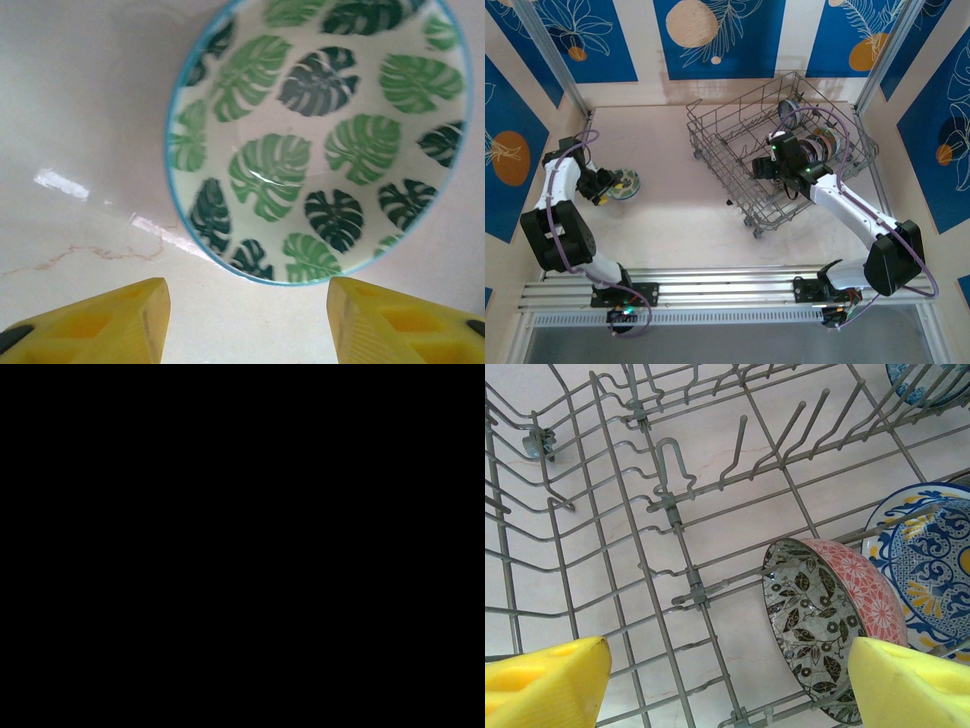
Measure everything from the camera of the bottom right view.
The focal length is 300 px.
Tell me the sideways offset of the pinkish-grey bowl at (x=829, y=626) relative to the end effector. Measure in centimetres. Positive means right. +7.9
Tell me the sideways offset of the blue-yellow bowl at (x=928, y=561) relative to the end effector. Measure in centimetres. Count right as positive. +15.8
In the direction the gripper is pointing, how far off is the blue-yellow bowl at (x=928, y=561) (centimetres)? 13.6
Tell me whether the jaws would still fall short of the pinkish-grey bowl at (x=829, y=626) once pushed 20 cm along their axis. no
